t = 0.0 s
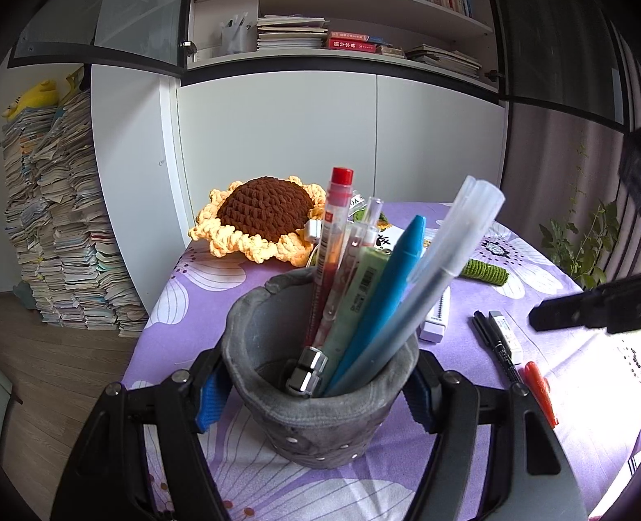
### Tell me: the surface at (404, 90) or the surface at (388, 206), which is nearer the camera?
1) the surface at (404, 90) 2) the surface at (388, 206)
2)

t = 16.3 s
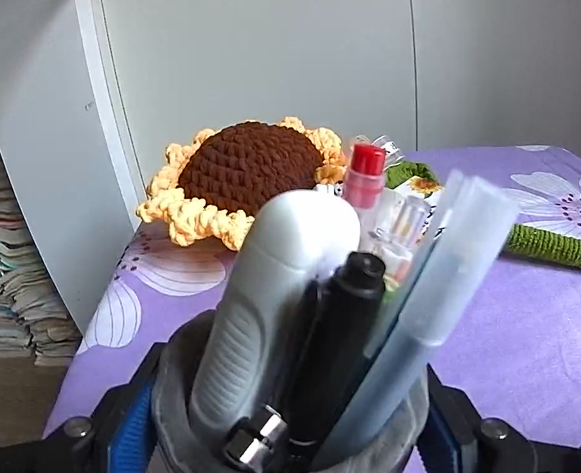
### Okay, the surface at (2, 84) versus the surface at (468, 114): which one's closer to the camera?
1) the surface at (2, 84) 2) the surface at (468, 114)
1)

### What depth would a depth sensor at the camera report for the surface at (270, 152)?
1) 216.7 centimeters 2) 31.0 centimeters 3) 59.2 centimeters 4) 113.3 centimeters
2)

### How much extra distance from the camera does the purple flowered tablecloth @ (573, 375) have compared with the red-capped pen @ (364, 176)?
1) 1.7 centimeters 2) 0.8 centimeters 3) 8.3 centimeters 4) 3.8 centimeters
3)

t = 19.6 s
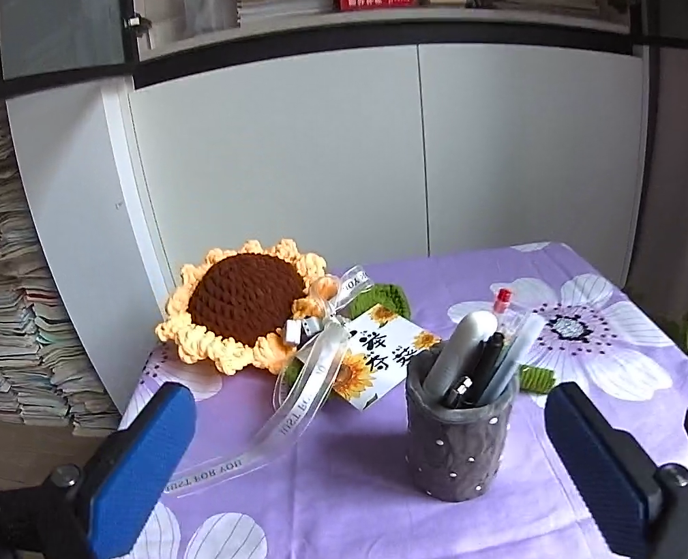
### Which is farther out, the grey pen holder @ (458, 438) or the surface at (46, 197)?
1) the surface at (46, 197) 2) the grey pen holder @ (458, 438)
1)

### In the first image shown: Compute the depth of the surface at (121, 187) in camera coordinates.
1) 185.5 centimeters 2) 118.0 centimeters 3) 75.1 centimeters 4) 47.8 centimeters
4)

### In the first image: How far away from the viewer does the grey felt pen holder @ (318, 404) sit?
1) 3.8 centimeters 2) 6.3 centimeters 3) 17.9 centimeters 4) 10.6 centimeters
2)

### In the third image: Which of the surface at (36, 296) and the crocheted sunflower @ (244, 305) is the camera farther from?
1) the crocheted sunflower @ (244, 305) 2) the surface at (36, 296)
2)

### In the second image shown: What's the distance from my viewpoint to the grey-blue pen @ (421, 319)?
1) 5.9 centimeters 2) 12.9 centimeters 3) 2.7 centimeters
1)

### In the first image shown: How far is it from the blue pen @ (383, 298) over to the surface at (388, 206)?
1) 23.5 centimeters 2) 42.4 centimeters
2)

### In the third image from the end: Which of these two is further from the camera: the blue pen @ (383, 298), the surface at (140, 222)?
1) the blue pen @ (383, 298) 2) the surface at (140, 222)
2)

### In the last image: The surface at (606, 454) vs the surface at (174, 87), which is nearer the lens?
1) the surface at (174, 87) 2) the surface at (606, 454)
2)

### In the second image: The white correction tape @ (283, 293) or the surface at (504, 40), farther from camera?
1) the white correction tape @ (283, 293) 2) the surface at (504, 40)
2)

